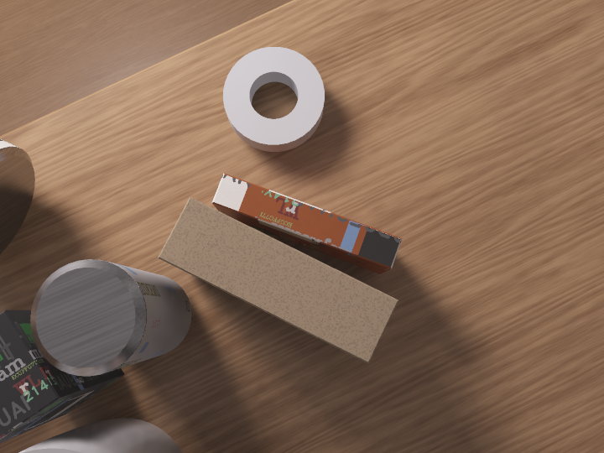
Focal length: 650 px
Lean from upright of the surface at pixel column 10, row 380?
around 90 deg

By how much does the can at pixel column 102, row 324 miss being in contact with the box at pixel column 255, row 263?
around 0.4 in

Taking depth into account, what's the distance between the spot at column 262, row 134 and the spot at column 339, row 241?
around 3.7 in

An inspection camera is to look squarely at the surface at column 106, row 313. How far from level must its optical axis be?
around 90 deg

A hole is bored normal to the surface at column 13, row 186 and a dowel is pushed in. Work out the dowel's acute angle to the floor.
around 0 deg

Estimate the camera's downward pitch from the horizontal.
around 83 deg

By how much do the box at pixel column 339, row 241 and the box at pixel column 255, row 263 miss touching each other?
around 0.2 in

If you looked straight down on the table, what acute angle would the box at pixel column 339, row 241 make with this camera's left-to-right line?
around 20 deg

